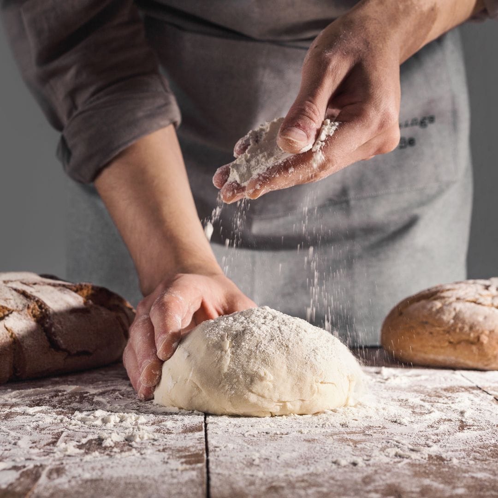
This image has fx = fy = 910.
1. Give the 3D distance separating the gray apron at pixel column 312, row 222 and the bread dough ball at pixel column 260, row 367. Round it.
0.42 meters
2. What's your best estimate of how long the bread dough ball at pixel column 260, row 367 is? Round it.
0.17 meters
